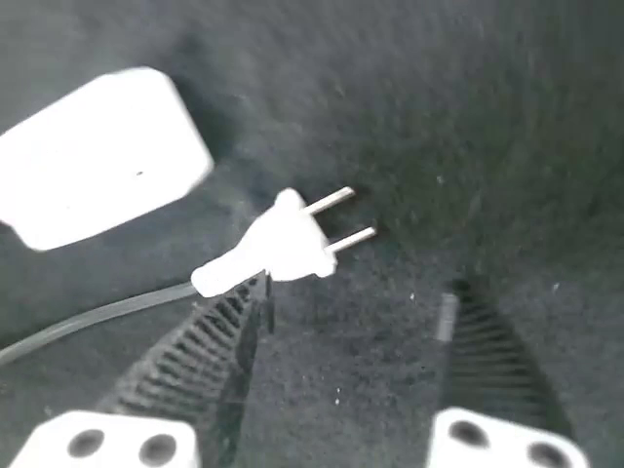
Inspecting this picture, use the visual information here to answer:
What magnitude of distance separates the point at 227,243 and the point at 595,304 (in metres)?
0.10

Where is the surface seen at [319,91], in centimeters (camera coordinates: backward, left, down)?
(-11.0, -0.3, -3.4)

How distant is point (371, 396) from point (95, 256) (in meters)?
0.10

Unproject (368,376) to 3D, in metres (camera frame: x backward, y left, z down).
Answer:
(-0.139, -0.019, 0.047)

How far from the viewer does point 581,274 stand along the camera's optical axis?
4.66 inches

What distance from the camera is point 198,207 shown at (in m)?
0.13

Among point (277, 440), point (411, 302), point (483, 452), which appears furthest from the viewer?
point (277, 440)

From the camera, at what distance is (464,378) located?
88 millimetres

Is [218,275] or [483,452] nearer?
[483,452]

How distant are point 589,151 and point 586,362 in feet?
0.20

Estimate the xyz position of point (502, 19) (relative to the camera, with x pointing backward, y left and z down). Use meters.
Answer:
(-0.100, -0.044, -0.047)

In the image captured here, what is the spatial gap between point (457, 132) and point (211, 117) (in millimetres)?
63

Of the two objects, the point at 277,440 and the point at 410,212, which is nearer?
the point at 410,212

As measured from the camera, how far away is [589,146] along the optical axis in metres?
0.11

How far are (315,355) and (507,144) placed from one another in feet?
0.27

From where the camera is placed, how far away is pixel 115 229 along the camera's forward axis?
0.13 meters

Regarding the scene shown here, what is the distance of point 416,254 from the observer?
0.12m

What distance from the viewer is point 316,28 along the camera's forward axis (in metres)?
0.11

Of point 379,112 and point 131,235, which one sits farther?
point 131,235

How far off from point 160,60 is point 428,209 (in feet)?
0.26

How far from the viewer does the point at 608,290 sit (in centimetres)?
11.9

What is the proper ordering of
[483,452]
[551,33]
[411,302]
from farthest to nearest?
[411,302] > [551,33] > [483,452]

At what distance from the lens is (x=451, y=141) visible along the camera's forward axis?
11.1 centimetres
